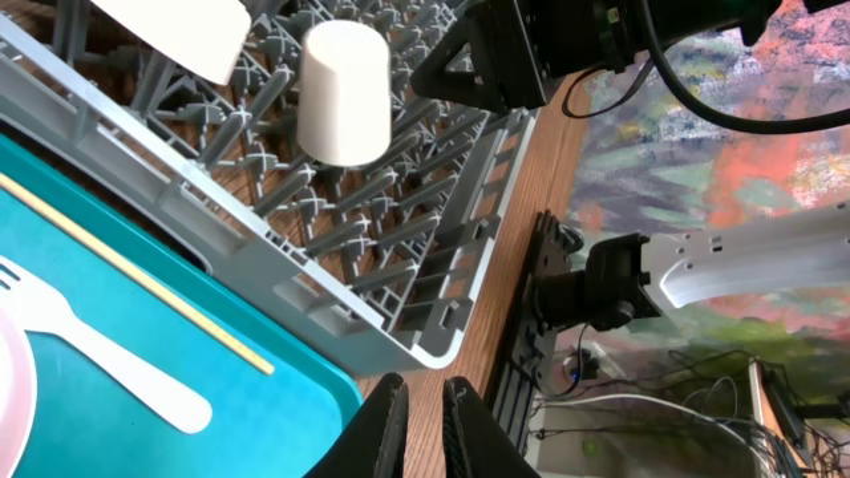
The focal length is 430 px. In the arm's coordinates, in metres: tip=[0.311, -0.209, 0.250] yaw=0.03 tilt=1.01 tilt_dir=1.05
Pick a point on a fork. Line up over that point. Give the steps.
Fork: at (36, 304)
Going straight down, the gripper lands at: (171, 392)
Offset right in the image ≈ -0.078 m
Offset up in the image ≈ 0.045 m
Image right, in the arm's axes = (cos(yaw), sin(yaw)) = (cos(0.03), sin(0.03)) = (1.000, 0.030)
Image up, in the arm's axes = (-sin(yaw), cos(yaw)) = (-0.030, 1.000)
Move = offset right * image right + offset up * image up = -0.078 * (1.000, 0.030) + 0.045 * (-0.030, 1.000) = (-0.079, 0.043) m
New position = tip + move = (0.311, -0.209) + (-0.079, 0.043) = (0.232, -0.166) m
Distance to move = sqrt((-0.079)^2 + 0.043^2) = 0.090 m
Lined up before moving (within 0.02 m)? 0.090 >= 0.02, so no
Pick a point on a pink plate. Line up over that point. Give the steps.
Pink plate: at (24, 404)
Going straight down, the gripper lands at: (171, 392)
Offset right in the image ≈ -0.069 m
Offset up in the image ≈ -0.007 m
Image right, in the arm's axes = (cos(yaw), sin(yaw)) = (cos(0.03), sin(0.03)) = (1.000, 0.030)
Image up, in the arm's axes = (-sin(yaw), cos(yaw)) = (-0.030, 1.000)
Move = offset right * image right + offset up * image up = -0.069 * (1.000, 0.030) + (-0.007) * (-0.030, 1.000) = (-0.069, -0.009) m
New position = tip + move = (0.311, -0.209) + (-0.069, -0.009) = (0.242, -0.218) m
Distance to move = sqrt((-0.069)^2 + (-0.009)^2) = 0.070 m
Lined up before moving (within 0.02 m)? 0.070 >= 0.02, so no
